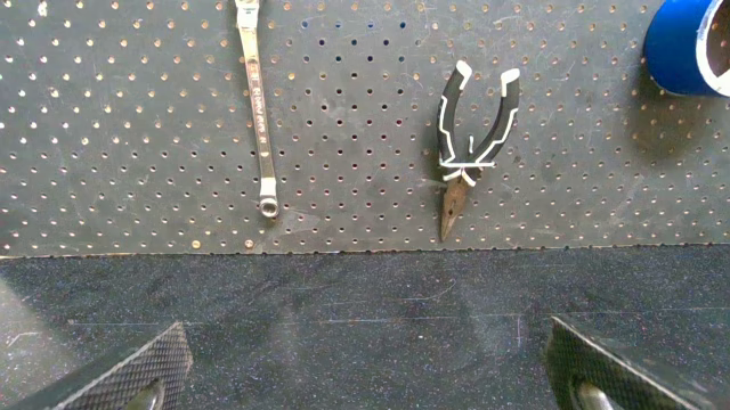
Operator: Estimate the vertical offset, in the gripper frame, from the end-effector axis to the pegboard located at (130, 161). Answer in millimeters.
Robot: 37 down
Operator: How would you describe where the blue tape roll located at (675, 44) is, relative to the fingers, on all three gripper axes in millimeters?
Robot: 227 right, 59 up and 250 forward
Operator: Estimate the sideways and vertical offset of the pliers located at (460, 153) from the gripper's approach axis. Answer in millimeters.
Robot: 77 right and 33 down
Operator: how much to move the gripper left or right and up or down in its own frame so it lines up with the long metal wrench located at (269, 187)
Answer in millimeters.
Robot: 95 left and 61 down
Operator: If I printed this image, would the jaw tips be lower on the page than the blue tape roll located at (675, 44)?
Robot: yes
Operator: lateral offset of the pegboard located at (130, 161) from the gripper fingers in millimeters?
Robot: 220 left
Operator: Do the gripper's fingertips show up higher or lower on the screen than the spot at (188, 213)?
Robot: lower
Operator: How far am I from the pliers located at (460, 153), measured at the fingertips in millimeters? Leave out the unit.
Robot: 270
